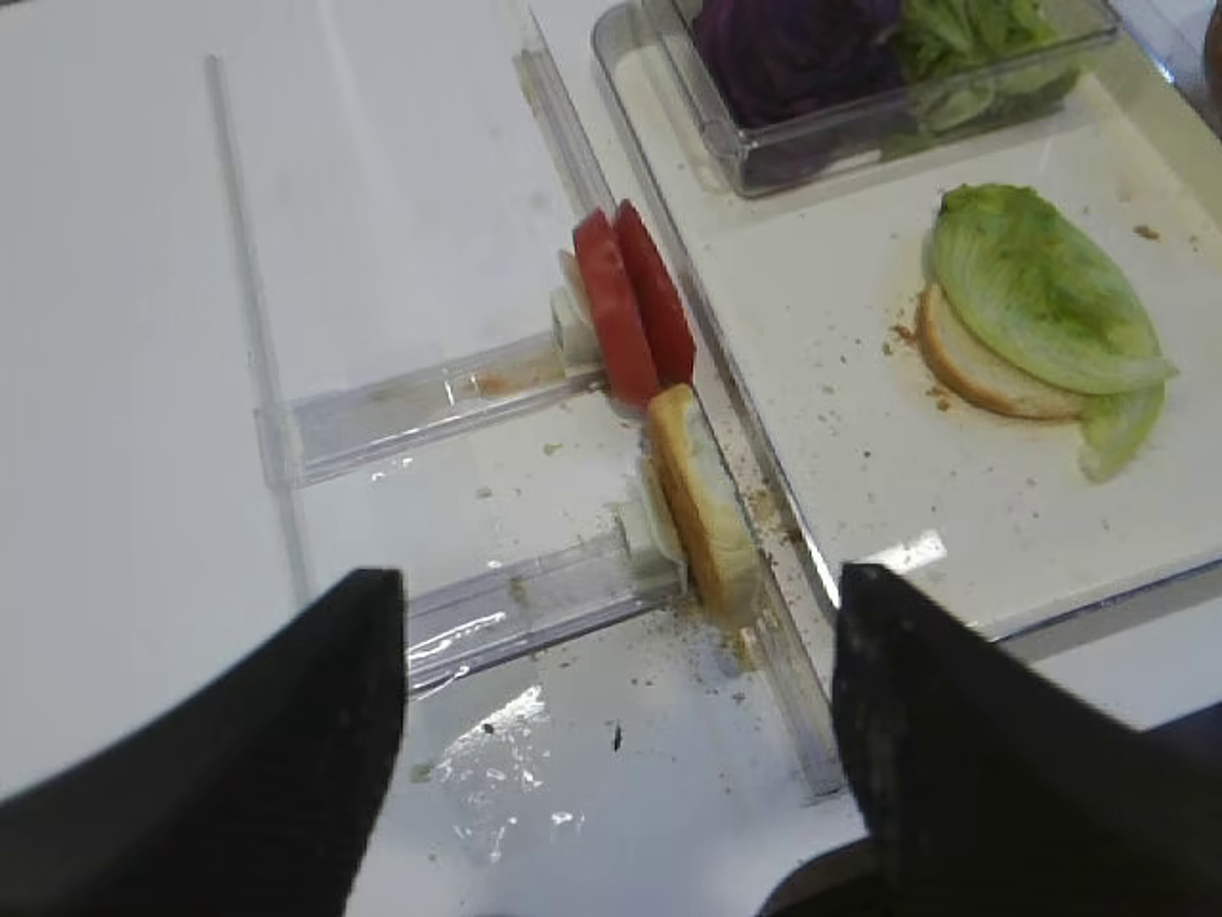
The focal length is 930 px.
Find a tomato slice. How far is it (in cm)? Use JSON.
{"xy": [613, 300], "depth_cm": 35.6}
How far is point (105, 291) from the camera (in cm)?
45.4
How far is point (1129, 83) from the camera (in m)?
0.463
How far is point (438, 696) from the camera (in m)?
0.356
